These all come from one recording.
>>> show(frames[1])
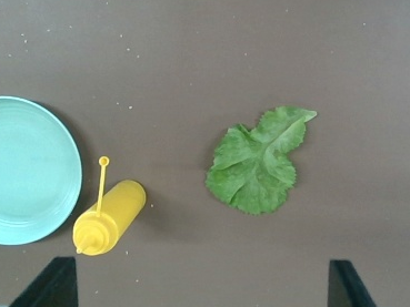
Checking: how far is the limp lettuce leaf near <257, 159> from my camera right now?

~571 millimetres.

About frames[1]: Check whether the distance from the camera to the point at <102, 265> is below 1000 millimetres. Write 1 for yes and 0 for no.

1

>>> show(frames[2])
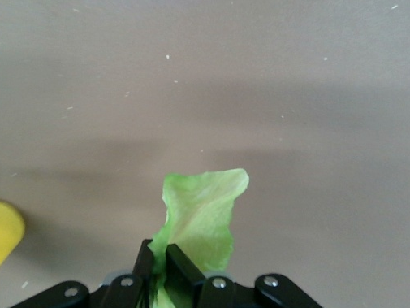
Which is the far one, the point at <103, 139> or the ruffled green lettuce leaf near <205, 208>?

The point at <103, 139>.

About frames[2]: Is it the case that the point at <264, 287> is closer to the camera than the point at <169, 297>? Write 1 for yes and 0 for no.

1

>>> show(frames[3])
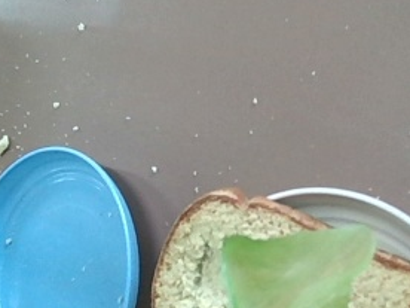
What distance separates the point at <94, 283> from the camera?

~430 millimetres.

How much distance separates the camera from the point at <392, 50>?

~326 millimetres.

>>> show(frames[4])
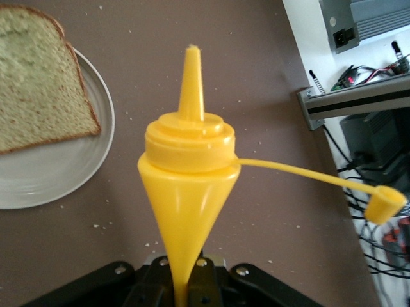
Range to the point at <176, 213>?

~99 millimetres.

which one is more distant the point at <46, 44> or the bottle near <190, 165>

The point at <46, 44>.

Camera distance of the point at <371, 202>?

~106 millimetres.

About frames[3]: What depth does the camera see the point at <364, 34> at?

~340 millimetres.

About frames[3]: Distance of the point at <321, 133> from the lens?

~344 millimetres.

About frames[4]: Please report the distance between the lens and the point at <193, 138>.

~93 millimetres.

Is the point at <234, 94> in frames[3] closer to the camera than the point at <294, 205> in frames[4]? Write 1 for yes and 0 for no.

1

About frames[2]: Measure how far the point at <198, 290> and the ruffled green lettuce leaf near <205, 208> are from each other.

~54 millimetres.

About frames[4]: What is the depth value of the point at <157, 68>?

~360 millimetres.

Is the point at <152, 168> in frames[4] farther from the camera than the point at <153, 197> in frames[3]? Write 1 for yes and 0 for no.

0

